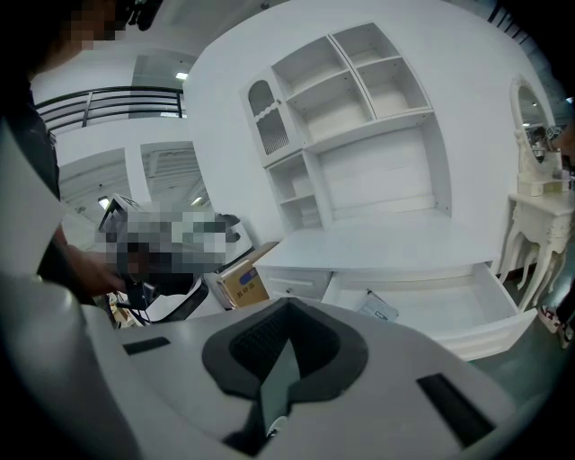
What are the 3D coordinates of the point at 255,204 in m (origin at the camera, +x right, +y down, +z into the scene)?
(-0.339, -0.277, 1.360)

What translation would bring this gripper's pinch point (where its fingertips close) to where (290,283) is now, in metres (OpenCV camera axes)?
(0.016, 0.188, 0.498)

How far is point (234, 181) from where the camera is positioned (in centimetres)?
140.5

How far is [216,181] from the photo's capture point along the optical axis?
5.207ft

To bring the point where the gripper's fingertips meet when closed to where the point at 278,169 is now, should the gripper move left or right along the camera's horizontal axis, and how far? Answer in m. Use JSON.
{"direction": "left", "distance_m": 0.067}

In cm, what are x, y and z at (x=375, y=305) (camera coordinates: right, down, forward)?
(28.6, 24.4, 36.7)

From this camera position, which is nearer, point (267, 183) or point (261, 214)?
point (267, 183)

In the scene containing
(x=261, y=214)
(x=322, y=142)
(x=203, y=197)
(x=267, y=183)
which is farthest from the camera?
(x=203, y=197)

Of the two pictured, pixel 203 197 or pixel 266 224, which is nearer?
pixel 266 224

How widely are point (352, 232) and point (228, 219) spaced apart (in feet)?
3.492

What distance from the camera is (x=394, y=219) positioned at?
2.109ft

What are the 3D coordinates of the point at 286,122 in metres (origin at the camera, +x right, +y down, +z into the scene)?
(-0.014, -0.622, 0.655)

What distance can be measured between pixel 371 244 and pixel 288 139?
694 millimetres

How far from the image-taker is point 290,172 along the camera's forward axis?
1035 mm

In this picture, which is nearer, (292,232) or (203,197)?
(292,232)

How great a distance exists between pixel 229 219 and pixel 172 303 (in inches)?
32.97

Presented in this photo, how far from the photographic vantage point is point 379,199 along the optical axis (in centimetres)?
78.4

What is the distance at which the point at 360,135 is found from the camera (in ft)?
2.049

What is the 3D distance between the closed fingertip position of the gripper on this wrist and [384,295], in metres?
0.480

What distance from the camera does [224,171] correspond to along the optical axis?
143.4cm

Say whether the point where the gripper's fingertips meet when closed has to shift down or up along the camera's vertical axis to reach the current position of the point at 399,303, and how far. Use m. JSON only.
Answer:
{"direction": "down", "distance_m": 0.181}

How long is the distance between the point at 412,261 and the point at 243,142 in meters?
1.496

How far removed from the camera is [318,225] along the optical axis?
1005mm

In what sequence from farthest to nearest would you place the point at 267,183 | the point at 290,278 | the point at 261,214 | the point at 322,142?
the point at 261,214 → the point at 267,183 → the point at 322,142 → the point at 290,278

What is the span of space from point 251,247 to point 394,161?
1427mm

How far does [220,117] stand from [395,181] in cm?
179.5

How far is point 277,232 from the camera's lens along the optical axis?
133.8 centimetres
